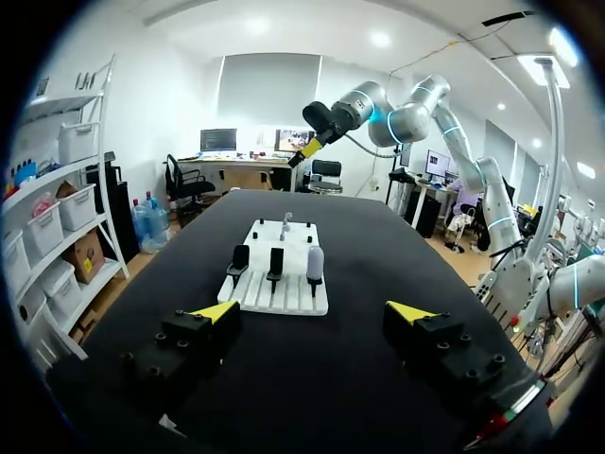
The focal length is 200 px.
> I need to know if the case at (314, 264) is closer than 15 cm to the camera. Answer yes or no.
no
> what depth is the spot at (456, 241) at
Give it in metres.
Estimated at 2.185 m.
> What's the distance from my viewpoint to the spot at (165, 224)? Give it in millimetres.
1572 mm or so.
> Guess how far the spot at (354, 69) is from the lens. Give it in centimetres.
About 224.5 cm.
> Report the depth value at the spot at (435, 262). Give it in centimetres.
Its depth is about 41.3 cm.
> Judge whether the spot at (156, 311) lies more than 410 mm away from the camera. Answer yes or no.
no
